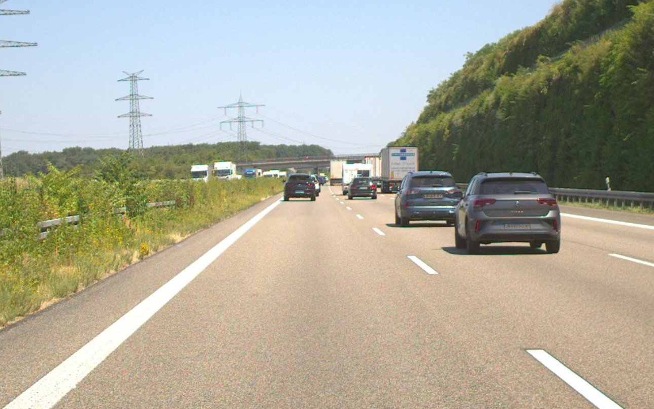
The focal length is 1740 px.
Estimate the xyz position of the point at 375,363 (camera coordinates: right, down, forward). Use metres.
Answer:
(0.39, 1.27, 14.03)

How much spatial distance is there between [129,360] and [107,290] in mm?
8616

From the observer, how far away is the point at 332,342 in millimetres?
15790

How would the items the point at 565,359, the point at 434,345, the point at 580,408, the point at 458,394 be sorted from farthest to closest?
the point at 434,345 > the point at 565,359 > the point at 458,394 > the point at 580,408

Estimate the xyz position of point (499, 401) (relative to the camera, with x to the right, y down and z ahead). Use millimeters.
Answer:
(1164, 1315, 11723)

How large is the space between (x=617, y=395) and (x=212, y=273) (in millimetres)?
15107

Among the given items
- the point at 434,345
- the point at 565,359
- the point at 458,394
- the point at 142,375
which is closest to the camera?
the point at 458,394

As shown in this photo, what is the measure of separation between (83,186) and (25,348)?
62.3 ft

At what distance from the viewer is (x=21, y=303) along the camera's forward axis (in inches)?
739

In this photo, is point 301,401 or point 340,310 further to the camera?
point 340,310

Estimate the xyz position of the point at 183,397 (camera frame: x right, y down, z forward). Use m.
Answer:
(-0.98, 1.30, 11.84)

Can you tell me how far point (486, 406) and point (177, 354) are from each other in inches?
153

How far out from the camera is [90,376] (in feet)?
42.8

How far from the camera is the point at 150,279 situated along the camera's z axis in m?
25.1

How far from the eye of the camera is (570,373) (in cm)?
1329

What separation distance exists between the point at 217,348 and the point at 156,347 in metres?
0.54

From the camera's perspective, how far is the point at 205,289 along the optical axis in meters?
22.8

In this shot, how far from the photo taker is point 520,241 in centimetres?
3181

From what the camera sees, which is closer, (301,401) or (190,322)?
(301,401)

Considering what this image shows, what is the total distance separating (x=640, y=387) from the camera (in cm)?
1238

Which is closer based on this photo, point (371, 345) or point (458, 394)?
point (458, 394)

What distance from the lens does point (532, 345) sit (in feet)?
50.6

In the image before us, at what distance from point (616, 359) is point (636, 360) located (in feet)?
0.56
